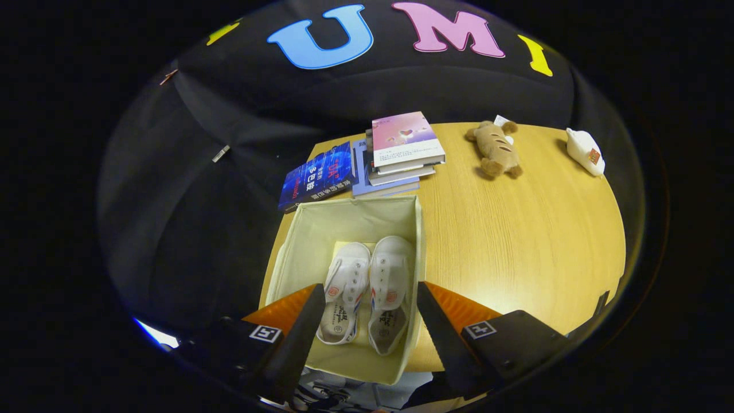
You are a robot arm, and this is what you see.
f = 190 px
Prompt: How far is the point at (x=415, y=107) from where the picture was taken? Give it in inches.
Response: approximately 22.1 in

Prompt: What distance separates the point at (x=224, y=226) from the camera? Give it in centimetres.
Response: approximately 56.5 cm

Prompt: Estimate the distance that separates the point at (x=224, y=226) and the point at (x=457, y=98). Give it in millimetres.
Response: approximately 1024 mm

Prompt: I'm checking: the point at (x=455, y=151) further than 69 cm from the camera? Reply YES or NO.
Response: NO

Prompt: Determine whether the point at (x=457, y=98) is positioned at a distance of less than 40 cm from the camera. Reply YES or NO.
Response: NO

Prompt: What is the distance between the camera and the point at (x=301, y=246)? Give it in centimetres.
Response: approximately 29.5 cm

